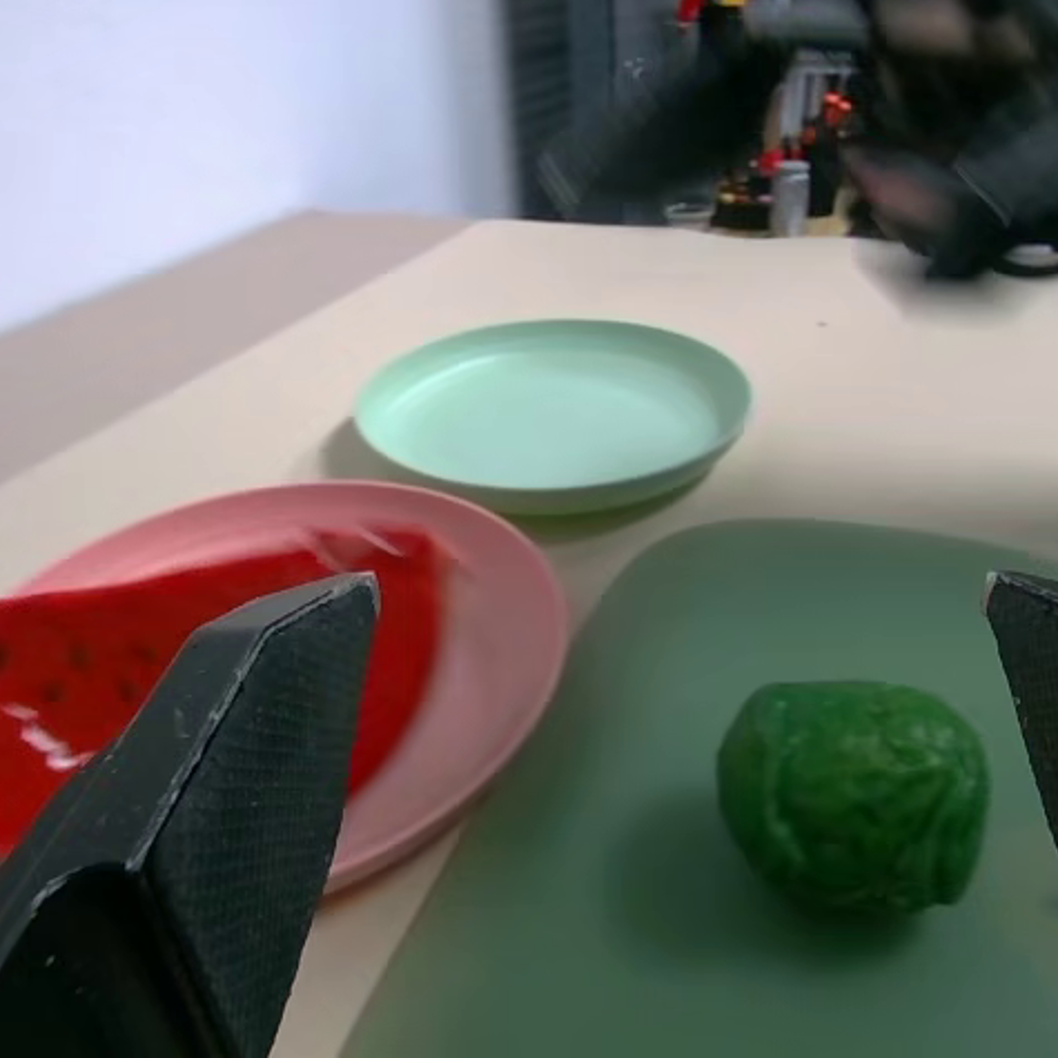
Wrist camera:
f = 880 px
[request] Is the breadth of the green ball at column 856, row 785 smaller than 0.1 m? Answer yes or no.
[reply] yes
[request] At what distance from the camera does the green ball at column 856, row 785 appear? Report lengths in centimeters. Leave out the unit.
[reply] 18.5
